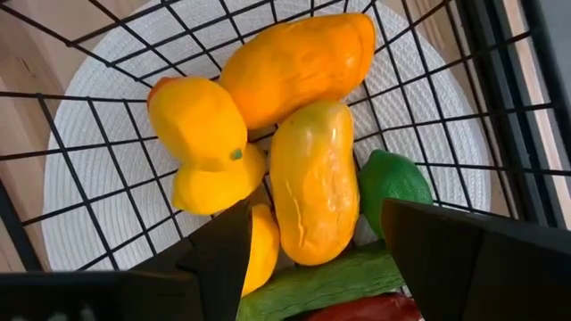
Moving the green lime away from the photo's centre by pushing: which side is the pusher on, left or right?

left

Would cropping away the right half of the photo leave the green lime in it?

no

